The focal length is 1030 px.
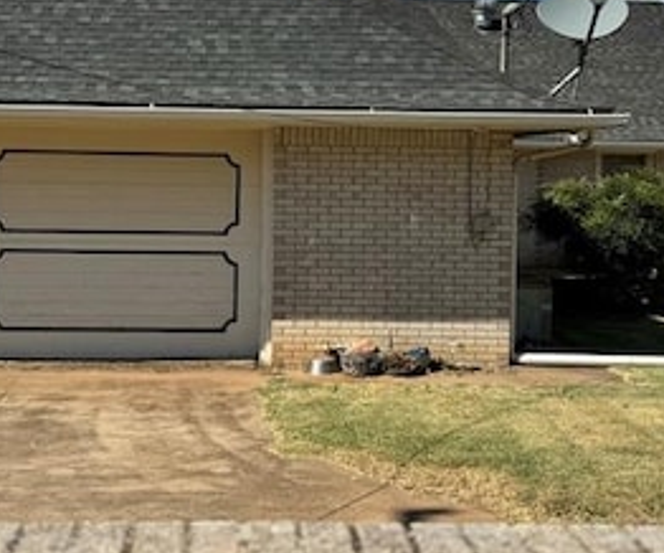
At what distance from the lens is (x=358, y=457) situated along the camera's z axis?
6880 mm

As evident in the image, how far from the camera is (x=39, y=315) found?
9.90 m

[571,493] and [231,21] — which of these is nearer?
[571,493]

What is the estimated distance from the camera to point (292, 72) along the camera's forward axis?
1008 centimetres

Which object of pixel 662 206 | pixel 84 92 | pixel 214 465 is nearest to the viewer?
pixel 214 465

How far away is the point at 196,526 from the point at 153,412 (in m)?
6.22

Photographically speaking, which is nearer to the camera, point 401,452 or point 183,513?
point 183,513

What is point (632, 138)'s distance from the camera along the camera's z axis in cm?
2072

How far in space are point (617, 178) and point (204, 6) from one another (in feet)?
25.2

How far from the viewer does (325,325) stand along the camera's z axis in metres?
10.0

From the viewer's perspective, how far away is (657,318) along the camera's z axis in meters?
15.3

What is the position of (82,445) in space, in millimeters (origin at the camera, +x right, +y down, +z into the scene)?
(-1692, 1138, 6942)

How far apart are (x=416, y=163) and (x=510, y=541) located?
8.11m

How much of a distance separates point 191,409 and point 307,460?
1726mm

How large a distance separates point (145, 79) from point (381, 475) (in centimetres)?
489

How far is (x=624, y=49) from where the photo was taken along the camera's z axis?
2425cm

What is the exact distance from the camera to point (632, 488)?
6366 mm

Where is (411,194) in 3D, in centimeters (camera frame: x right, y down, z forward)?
(74, -79, 998)

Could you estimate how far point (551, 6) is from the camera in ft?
36.1

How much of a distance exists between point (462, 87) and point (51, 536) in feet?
28.5

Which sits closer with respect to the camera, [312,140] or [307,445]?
[307,445]

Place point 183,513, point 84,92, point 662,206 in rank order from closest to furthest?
point 183,513
point 84,92
point 662,206

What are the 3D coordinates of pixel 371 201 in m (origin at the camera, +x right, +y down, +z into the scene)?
(0.35, -0.72, 9.94)
